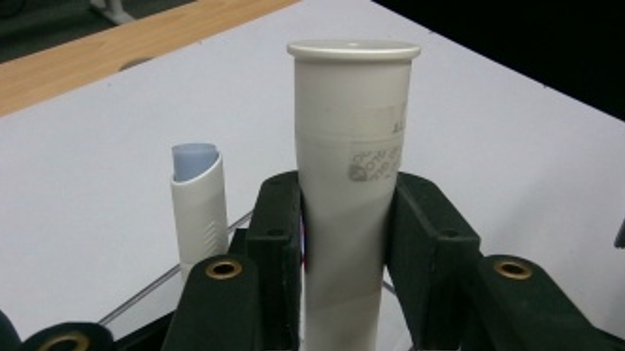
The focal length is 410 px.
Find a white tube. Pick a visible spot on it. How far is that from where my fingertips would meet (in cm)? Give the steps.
Where the fingertips would meet: pixel (353, 234), depth ≈ 11.2 cm
White tube: pixel (195, 183), depth ≈ 9.4 cm
Ahead = object depth − fingertip depth = 9.4 − 11.2 = -1.8 cm
Right of the fingertips ≈ -3.8 cm
Down from the fingertips ≈ -1.2 cm
Distance = √(ahead² + right² + down²) = √((-1.8)² + (-3.8)² + (-1.2)²) = 4.4 cm
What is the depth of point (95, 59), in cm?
36.7
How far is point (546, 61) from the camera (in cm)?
54.8
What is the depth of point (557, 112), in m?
0.354
